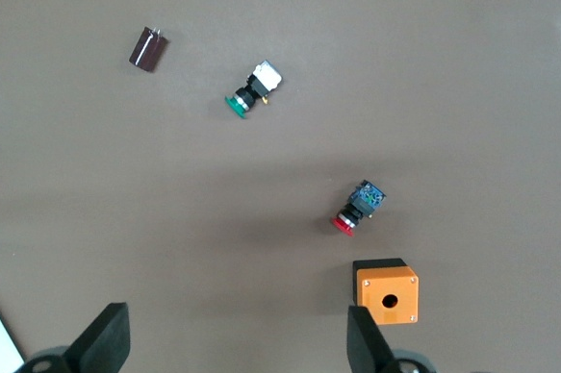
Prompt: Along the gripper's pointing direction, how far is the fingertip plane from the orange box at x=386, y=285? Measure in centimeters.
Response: 33cm ahead.

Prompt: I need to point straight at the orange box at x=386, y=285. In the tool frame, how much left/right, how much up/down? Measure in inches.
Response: Go 7in to the right and 5in down.

